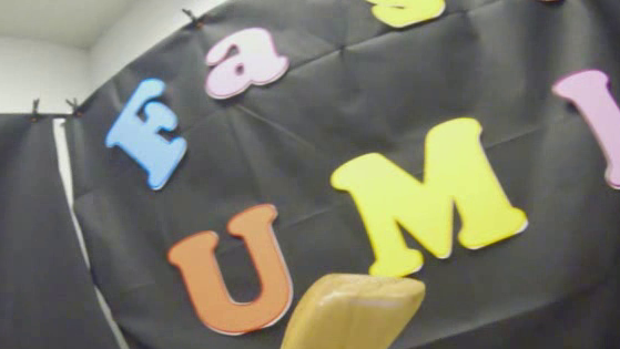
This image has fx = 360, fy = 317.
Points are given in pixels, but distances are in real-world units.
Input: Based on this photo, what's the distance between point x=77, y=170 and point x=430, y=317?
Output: 110.1 cm
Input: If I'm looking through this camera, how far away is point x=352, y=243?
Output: 71.8 cm
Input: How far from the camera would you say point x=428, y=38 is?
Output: 76.1 cm
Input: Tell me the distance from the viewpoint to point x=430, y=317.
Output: 62.7 cm
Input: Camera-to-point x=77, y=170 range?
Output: 95.9 cm
